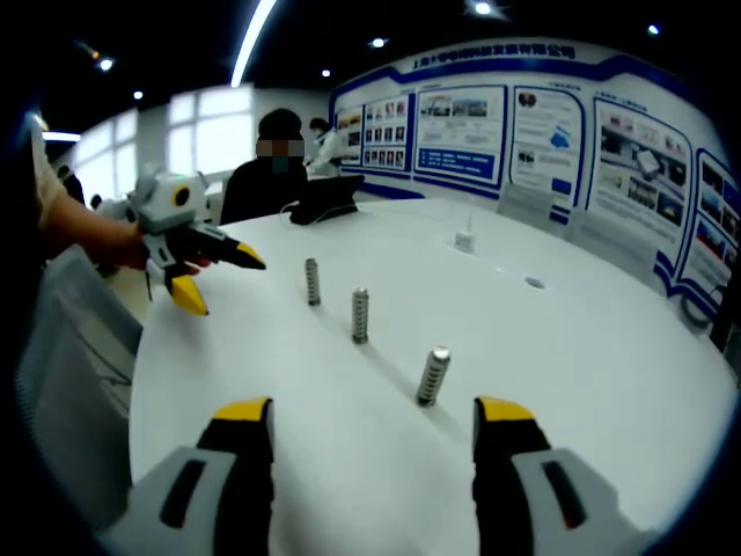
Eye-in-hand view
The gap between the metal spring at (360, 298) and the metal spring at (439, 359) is 8.0 cm.
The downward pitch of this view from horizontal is 28 deg.
